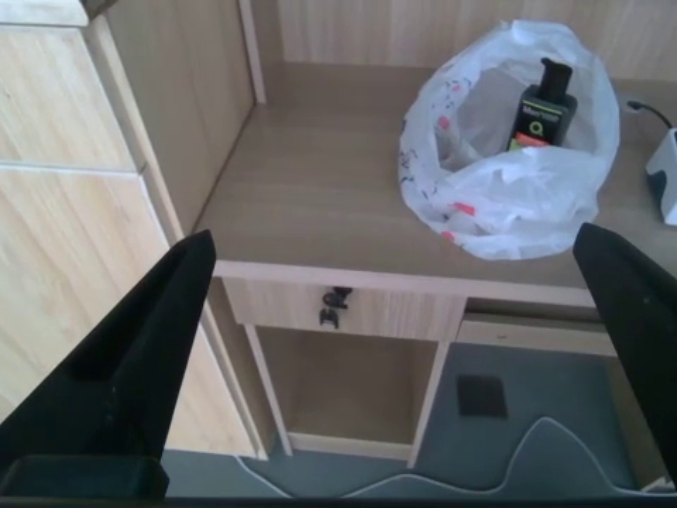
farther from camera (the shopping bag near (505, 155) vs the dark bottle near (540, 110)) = the dark bottle
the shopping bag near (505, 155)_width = 25.9 centimetres
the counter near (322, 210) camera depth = 55.4 centimetres
